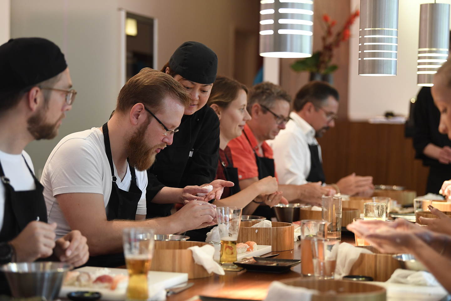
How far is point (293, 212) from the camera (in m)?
3.027
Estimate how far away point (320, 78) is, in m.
6.730
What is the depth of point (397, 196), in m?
4.301
